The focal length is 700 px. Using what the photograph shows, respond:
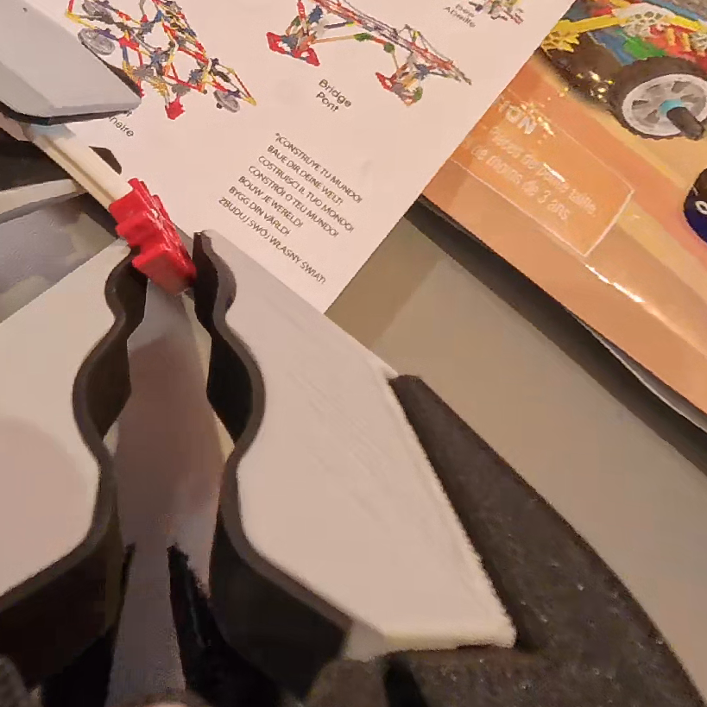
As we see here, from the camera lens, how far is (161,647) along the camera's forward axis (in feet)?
0.487

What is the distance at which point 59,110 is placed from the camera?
0.103m

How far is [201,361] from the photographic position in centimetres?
16.9

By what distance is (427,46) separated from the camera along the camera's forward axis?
193 millimetres

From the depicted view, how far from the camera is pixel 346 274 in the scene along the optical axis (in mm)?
163

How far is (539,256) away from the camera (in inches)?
7.64

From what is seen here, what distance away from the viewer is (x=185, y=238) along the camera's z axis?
14.8cm
